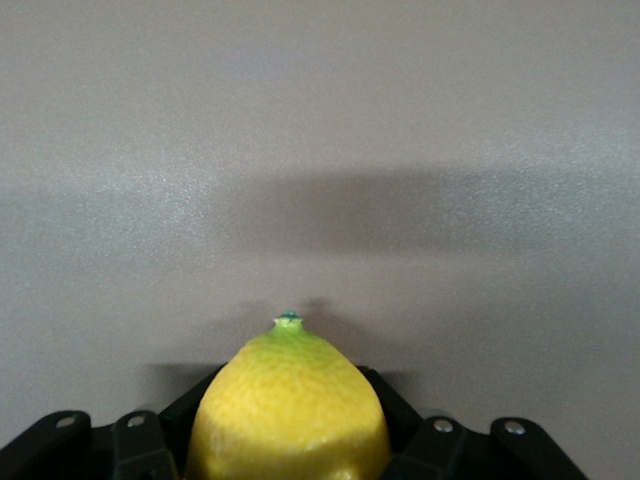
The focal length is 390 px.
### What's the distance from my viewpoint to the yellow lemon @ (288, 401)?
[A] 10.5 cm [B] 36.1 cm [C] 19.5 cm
A

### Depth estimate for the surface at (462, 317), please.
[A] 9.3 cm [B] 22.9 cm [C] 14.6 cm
C

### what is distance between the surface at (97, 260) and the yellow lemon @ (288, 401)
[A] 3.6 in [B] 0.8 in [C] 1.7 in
A

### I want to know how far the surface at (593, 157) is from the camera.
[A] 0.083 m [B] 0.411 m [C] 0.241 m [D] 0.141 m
D

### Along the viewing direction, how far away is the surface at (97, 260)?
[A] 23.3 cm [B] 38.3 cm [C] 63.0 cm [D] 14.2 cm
D

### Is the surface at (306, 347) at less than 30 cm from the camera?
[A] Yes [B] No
A

